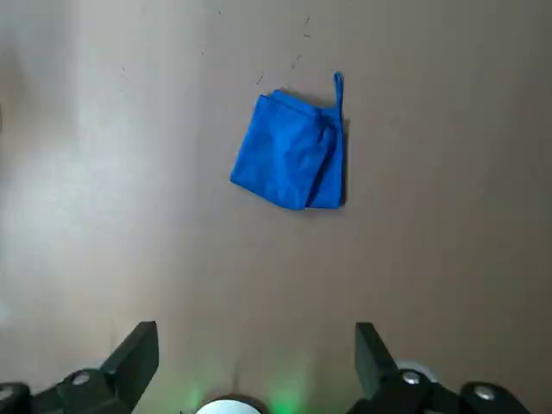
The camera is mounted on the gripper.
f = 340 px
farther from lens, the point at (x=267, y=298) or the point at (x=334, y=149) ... the point at (x=267, y=298)
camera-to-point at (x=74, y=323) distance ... 59 cm
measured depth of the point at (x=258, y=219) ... 52 cm
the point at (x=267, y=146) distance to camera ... 48 cm
